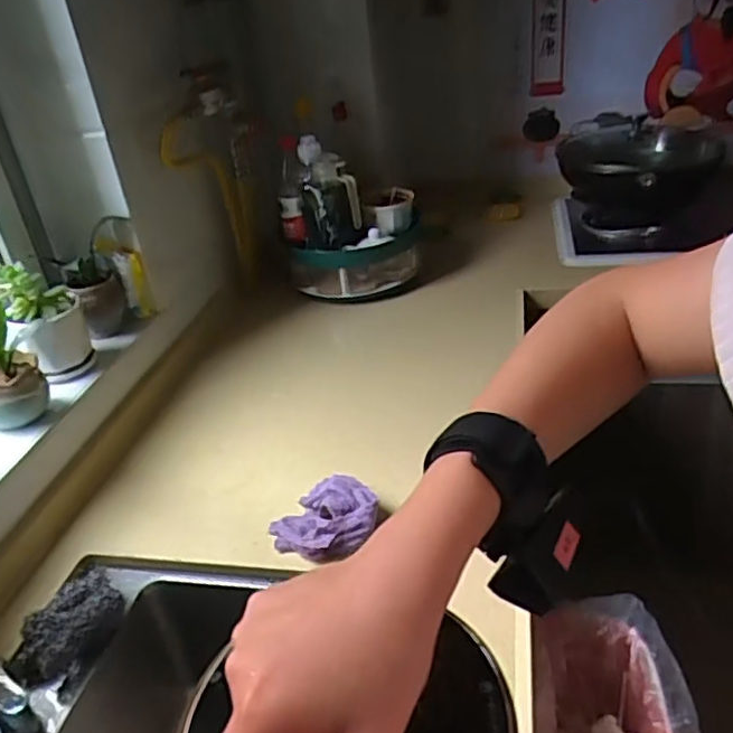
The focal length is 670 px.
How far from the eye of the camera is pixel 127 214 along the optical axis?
41.91 inches

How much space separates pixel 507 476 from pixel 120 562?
651 mm

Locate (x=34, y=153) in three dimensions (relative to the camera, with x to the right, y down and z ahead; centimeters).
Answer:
(-50.0, -32.0, 99.2)

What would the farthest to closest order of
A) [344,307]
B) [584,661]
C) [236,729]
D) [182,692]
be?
[344,307], [182,692], [584,661], [236,729]

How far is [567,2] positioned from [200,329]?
138.2cm

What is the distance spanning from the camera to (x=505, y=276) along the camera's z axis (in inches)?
53.68

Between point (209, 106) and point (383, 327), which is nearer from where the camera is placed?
point (209, 106)

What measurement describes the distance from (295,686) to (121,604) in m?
0.570

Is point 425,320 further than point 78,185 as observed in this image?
Yes

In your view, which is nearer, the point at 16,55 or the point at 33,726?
the point at 33,726

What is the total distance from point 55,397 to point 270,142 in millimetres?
602

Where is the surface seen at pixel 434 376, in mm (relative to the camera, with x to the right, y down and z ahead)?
(137, 20, 1345)

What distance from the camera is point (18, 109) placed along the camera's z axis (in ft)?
3.138

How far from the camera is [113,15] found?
48.16 inches

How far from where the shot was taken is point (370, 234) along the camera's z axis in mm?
1352

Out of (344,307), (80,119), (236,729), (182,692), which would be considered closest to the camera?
(236,729)

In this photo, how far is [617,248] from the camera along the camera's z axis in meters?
1.495

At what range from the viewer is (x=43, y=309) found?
928mm

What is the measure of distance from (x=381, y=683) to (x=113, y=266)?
96.6 centimetres

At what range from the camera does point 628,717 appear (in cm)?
74.6

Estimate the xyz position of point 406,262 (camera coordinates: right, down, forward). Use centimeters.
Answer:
(8.2, -21.2, 135.6)

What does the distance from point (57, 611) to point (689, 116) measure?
6.211 ft

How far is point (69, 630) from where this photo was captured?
2.301 ft
